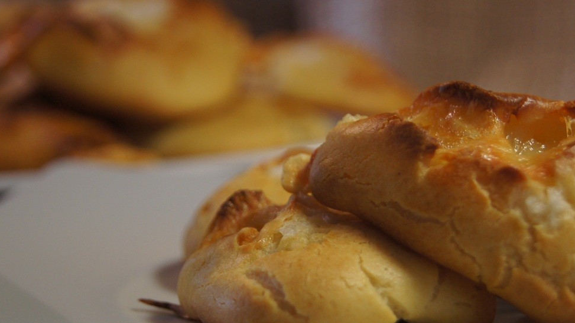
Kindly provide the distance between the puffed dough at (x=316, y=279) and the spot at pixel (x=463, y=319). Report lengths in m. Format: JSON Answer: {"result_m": 0.037}
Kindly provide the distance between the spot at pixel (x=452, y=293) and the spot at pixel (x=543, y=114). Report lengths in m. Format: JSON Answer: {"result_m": 0.051}
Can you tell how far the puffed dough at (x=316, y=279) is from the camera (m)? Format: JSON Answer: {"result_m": 0.279}
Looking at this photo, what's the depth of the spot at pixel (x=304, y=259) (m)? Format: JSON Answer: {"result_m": 0.286}
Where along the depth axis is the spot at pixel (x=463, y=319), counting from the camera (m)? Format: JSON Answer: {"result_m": 0.286}
